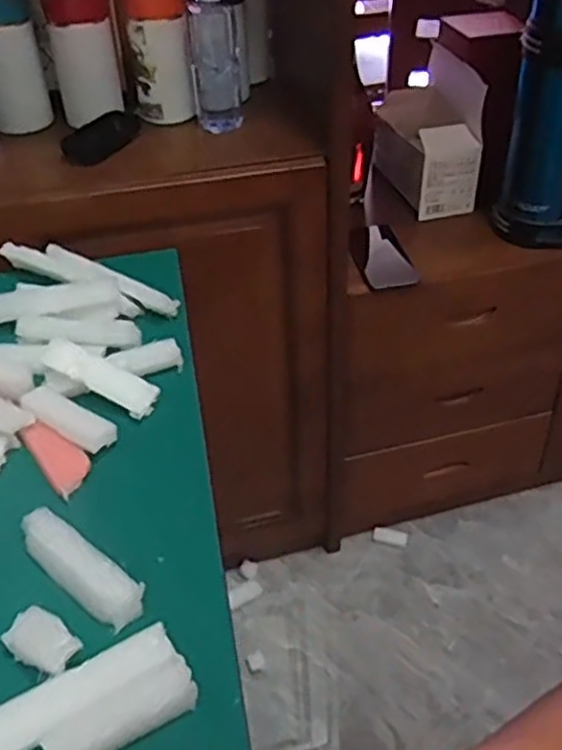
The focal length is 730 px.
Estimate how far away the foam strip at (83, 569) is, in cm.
49.0
